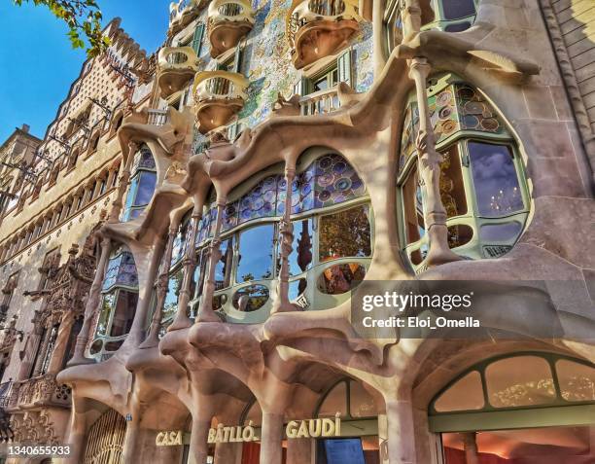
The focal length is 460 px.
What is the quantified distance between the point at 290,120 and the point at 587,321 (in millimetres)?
6221

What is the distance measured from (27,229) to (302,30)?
21.4 meters

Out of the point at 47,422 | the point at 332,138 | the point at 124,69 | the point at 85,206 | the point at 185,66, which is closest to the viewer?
the point at 332,138

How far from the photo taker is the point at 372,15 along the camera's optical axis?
427 inches

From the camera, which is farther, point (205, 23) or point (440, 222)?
point (205, 23)

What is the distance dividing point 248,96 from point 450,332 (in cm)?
1004

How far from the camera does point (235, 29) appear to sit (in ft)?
51.0

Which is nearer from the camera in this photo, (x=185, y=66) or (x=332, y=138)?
(x=332, y=138)

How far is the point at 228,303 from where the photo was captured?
361 inches

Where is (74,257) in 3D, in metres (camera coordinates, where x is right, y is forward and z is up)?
(-8.67, 17.78, -0.98)

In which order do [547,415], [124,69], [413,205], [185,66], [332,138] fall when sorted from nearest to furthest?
[547,415], [413,205], [332,138], [185,66], [124,69]

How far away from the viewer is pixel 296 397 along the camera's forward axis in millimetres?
8523

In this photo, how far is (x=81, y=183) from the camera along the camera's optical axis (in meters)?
22.0

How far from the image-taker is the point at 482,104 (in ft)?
23.9

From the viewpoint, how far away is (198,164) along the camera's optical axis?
1051 cm

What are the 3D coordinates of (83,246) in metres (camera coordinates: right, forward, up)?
(-8.69, 18.56, -0.59)

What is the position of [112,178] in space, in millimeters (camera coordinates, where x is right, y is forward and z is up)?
(-7774, 19219, 2244)

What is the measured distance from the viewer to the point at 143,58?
2394 centimetres

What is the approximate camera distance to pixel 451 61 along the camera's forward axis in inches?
296

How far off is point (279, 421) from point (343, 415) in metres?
1.15

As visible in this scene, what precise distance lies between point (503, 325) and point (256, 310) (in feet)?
15.2

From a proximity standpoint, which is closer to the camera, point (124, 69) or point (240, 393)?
point (240, 393)

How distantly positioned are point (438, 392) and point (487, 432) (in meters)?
0.84
